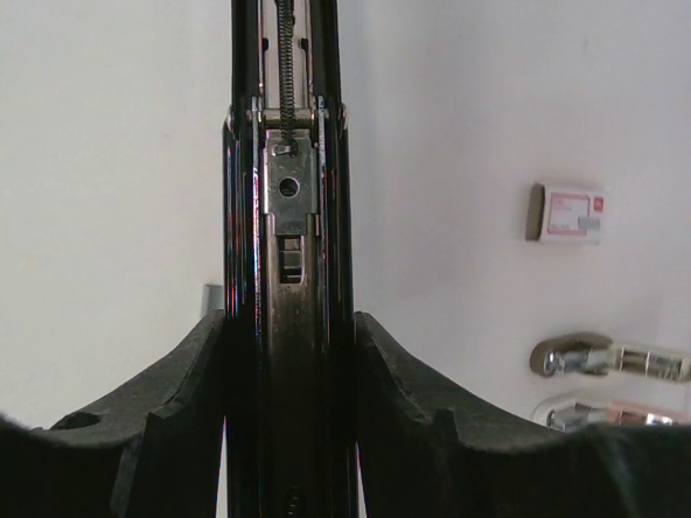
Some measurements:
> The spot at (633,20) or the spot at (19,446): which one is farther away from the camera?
The spot at (633,20).
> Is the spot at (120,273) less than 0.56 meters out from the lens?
Yep.
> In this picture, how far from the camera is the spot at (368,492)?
0.11 meters.
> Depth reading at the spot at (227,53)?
0.23 meters.
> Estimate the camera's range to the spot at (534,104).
0.34 meters.
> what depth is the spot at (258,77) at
0.11 meters.
